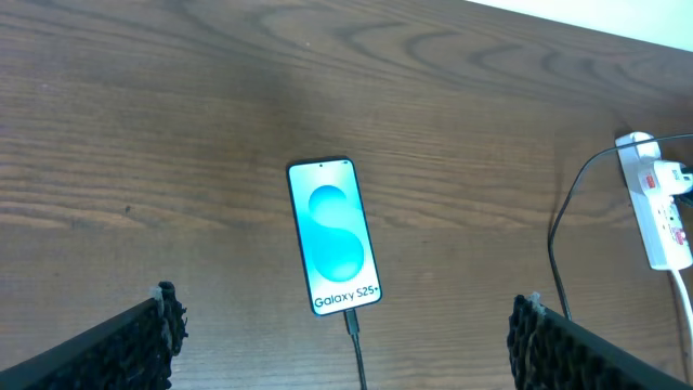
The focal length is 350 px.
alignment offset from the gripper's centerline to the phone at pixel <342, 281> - left 7 mm; down 163 mm
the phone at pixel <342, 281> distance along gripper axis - 212 mm
